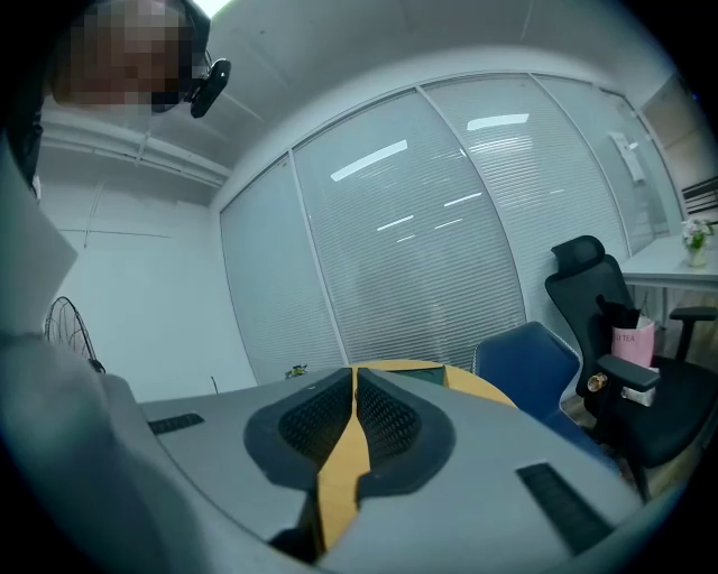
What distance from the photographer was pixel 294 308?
123.1cm

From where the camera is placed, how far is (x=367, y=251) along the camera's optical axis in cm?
101.3

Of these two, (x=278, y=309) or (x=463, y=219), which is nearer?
(x=463, y=219)

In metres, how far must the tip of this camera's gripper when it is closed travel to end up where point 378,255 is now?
0.925

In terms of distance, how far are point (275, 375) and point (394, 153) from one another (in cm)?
200.8

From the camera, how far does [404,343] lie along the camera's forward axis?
37.43 inches

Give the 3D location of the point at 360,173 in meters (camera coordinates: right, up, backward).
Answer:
(0.023, 0.755, -1.003)

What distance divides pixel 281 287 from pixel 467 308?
128.8 cm

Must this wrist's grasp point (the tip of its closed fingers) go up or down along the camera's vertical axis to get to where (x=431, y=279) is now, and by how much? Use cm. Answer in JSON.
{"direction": "up", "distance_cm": 9.0}

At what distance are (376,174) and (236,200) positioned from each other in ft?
5.132

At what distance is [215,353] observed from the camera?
1353 mm

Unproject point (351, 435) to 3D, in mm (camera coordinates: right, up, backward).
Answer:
(-14, -387, -354)

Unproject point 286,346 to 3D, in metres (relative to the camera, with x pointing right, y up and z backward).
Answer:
(-0.578, -0.498, -1.285)

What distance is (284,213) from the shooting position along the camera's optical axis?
1.240 metres

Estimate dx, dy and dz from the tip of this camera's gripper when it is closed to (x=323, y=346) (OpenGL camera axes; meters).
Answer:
(-0.231, -0.378, -1.045)

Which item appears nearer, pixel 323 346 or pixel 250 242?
pixel 323 346

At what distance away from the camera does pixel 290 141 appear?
47.41 inches

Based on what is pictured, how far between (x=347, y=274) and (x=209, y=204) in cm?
232.1

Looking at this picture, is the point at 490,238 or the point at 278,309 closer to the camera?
the point at 490,238

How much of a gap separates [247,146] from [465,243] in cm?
244.0

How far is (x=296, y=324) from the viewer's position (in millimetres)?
1230

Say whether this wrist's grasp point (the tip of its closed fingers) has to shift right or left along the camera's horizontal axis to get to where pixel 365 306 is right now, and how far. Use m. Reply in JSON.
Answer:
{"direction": "right", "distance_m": 0.056}

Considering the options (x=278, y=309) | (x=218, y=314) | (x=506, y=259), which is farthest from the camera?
(x=218, y=314)

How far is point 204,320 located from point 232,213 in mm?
1176

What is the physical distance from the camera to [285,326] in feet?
4.186

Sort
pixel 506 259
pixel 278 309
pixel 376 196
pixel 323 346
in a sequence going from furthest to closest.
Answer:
pixel 278 309 > pixel 323 346 > pixel 376 196 > pixel 506 259

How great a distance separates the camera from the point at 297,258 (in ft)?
3.935
